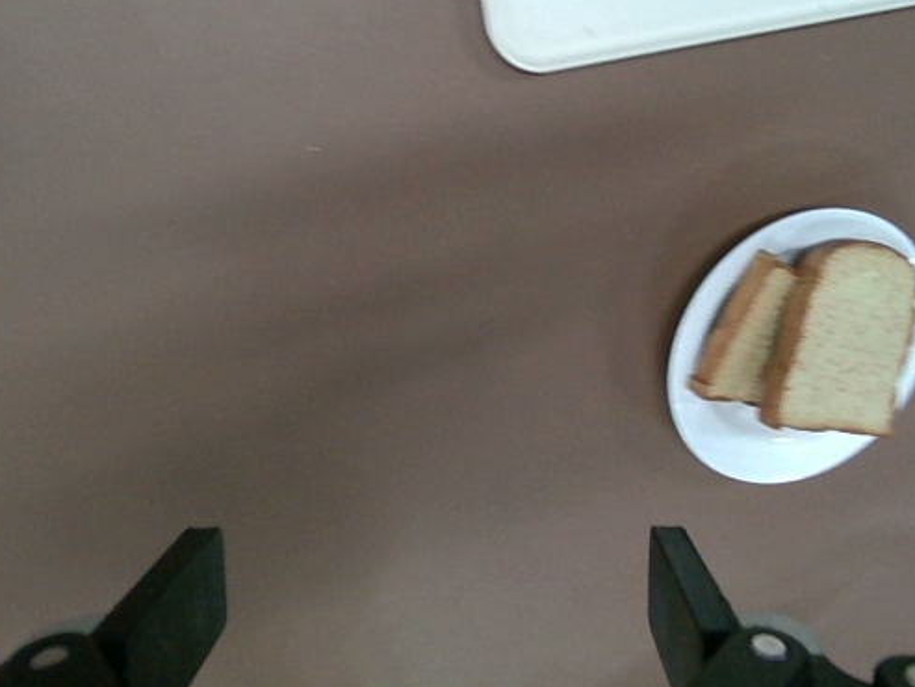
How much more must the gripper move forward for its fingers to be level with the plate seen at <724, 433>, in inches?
Something like 15.2in.
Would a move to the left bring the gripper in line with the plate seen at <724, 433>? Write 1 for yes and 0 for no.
0
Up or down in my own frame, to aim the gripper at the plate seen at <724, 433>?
Move down.
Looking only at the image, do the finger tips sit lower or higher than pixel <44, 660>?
In the image, the finger tips appear higher than pixel <44, 660>.
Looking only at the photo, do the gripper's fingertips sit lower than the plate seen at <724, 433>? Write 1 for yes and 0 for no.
1.
